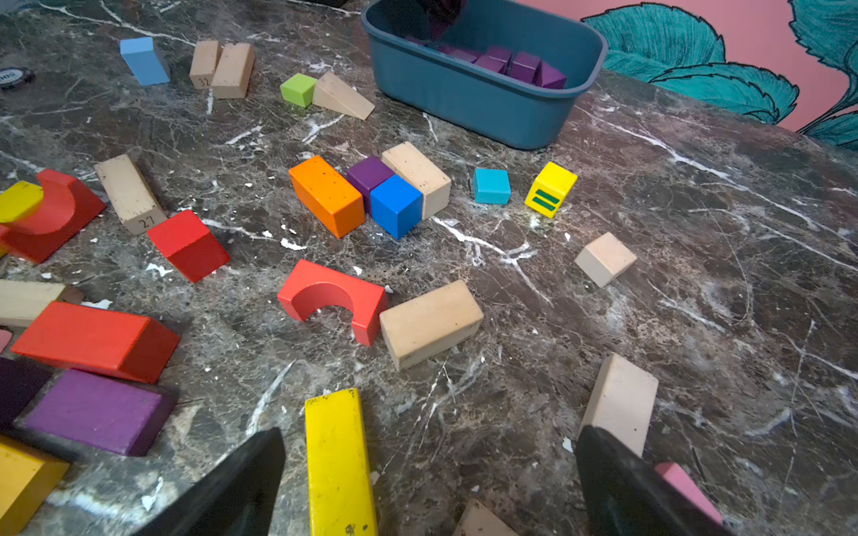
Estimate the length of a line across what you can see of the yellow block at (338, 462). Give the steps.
Actual span ≈ 3.1 cm
Edge pixels: (307, 465), (368, 461)
Span in pixels = √((368 − 307)² + (465 − 461)²) = 61 px
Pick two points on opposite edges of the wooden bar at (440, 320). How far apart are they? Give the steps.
Actual span ≈ 6.2 cm
Edge pixels: (386, 343), (477, 305)
Span in pixels = √((477 − 386)² + (343 − 305)²) = 99 px
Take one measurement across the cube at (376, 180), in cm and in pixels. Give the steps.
Actual span ≈ 3.3 cm
Edge pixels: (358, 191), (393, 171)
Span in pixels = √((393 − 358)² + (191 − 171)²) = 40 px
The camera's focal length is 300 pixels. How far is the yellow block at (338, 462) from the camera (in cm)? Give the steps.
Depth = focal length × actual span ÷ span in pixels = 300 × 3.1 ÷ 61 = 15.2 cm
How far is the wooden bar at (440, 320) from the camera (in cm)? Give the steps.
Depth = focal length × actual span ÷ span in pixels = 300 × 6.2 ÷ 99 = 18.8 cm
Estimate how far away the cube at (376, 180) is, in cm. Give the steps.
Depth = focal length × actual span ÷ span in pixels = 300 × 3.3 ÷ 40 = 24.8 cm
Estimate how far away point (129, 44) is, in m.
0.316
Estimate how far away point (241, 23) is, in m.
0.421
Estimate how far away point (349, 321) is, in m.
0.211
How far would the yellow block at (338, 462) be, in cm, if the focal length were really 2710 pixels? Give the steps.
Depth = focal length × actual span ÷ span in pixels = 2710 × 3.1 ÷ 61 = 137.7 cm
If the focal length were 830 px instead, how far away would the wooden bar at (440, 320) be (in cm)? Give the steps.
Depth = focal length × actual span ÷ span in pixels = 830 × 6.2 ÷ 99 = 52.0 cm
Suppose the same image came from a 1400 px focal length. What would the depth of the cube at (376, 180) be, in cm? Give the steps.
Depth = focal length × actual span ÷ span in pixels = 1400 × 3.3 ÷ 40 = 115.5 cm
